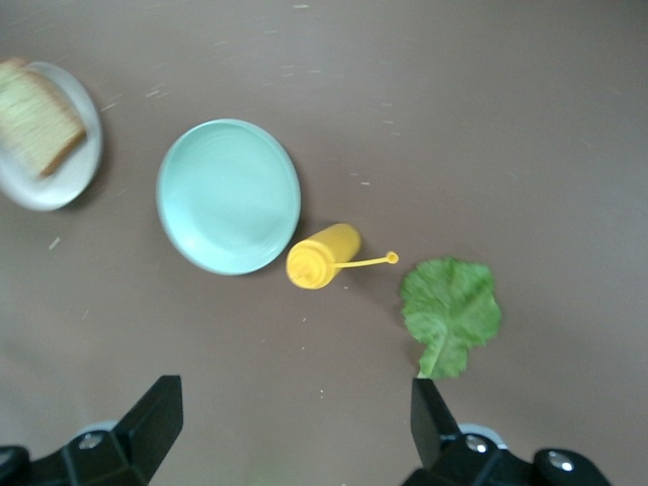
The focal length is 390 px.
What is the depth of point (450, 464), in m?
0.096
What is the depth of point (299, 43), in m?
0.471
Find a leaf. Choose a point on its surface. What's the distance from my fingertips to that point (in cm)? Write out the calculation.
Where the fingertips would meet: pixel (301, 387), depth ≈ 16.4 cm
Leaf: pixel (451, 311), depth ≈ 47.6 cm
Ahead = object depth - fingertip depth = 47.6 - 16.4 = 31.2 cm
Right of the fingertips ≈ 16.2 cm
Down from the fingertips ≈ 2.1 cm
Total distance = √(ahead² + right² + down²) = √(31.2² + 16.2² + 2.1²) = 35.2 cm
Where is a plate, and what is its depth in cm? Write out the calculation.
Position in the image: (228, 184)
Opposite edges: (228, 119), (228, 274)
Span in the image = 274 - 119 = 155 px
Actual span ≈ 20.0 cm
Distance from the camera = focal length × actual span / span in the image = 390 × 20.0 / 155 = 50.3 cm
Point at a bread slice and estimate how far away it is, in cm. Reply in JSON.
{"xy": [42, 129], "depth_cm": 55.5}
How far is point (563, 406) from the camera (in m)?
0.471
